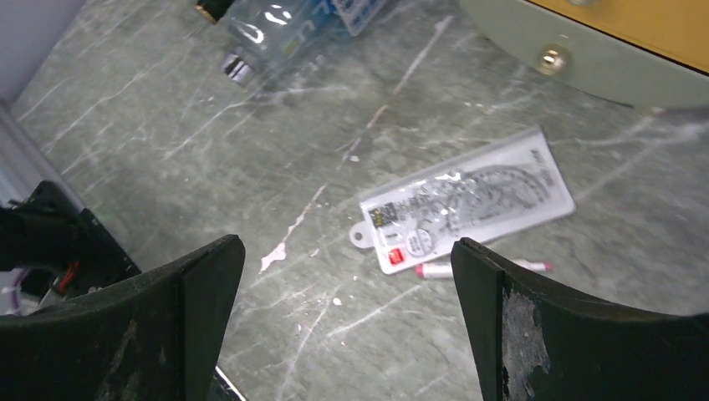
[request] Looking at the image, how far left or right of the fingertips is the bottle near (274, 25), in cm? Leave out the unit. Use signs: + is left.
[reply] +8
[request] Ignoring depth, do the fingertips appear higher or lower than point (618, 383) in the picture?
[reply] higher
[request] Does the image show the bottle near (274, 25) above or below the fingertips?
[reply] above
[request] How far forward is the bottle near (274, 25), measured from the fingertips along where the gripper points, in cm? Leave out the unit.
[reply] 28
